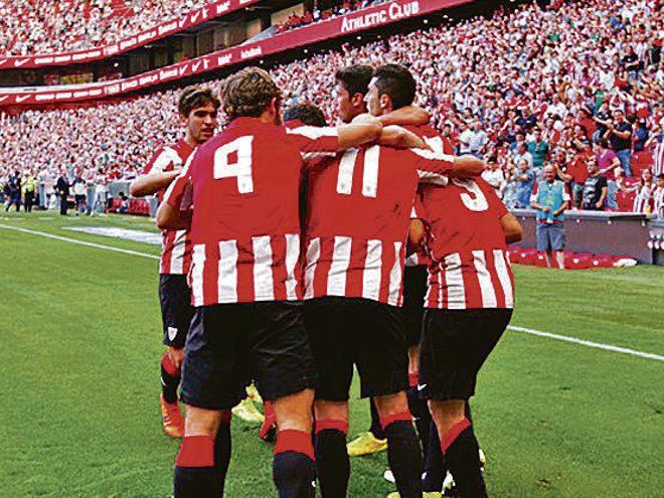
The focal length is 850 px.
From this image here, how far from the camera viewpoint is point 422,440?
15.6 ft

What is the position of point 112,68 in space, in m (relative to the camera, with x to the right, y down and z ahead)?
(-18.22, -14.93, 70.44)

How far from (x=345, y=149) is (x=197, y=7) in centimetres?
5407

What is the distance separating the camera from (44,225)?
2922 centimetres

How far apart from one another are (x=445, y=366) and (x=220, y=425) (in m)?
1.01

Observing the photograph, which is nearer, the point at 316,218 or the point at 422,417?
the point at 316,218

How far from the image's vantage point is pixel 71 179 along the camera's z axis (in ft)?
170

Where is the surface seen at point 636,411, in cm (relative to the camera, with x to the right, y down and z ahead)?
(214, 114, 598)

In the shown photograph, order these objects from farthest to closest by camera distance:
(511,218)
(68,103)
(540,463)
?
1. (68,103)
2. (540,463)
3. (511,218)

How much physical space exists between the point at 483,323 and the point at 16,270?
13303 millimetres

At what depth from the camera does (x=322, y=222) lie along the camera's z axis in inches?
146

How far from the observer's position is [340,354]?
3701 millimetres

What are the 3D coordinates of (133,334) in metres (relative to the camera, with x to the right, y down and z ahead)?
(-2.14, 0.92, 9.13)

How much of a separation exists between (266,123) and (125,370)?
14.6 ft

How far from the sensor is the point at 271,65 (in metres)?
48.2

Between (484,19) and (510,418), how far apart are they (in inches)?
1078

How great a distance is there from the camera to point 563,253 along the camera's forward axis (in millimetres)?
17595

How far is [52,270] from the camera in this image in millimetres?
15521

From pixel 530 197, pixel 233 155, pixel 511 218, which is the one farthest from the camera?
pixel 530 197

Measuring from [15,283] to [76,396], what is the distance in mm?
7923

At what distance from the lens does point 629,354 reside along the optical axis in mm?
7987

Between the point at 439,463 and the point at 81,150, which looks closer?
the point at 439,463

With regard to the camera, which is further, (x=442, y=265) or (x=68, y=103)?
(x=68, y=103)
